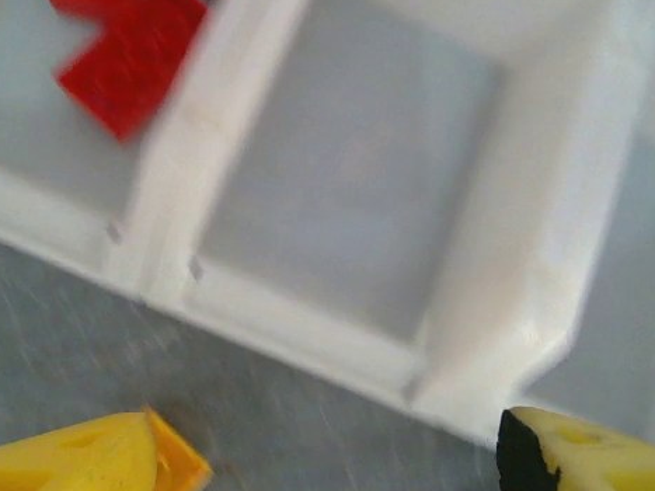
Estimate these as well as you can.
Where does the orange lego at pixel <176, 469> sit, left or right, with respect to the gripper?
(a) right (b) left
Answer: b
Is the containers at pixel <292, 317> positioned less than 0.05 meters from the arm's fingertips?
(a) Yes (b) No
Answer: b
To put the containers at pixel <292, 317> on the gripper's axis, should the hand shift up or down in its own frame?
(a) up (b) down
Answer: b
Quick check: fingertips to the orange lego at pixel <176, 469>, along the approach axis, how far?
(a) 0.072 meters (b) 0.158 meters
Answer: a
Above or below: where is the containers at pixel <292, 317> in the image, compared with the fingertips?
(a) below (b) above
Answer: b
